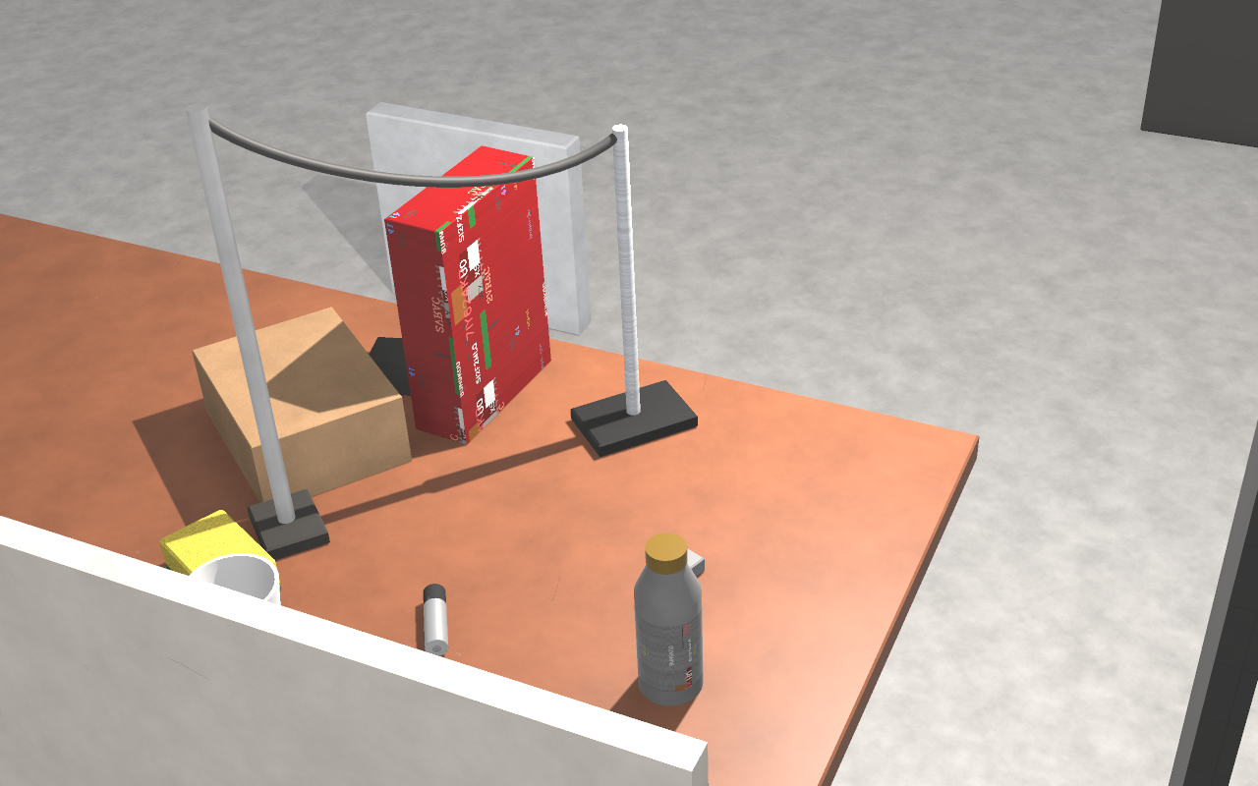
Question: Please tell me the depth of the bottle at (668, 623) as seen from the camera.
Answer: 3.6 feet

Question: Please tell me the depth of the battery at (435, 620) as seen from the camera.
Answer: 4.0 feet

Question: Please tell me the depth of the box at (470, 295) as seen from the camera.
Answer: 4.5 feet

